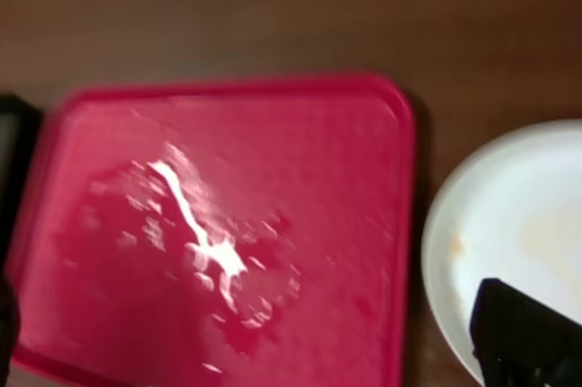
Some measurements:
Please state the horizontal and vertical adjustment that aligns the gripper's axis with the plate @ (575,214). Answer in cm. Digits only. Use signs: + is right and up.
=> +21.7, -11.2
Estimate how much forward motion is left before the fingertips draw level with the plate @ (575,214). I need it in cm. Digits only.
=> 19.0
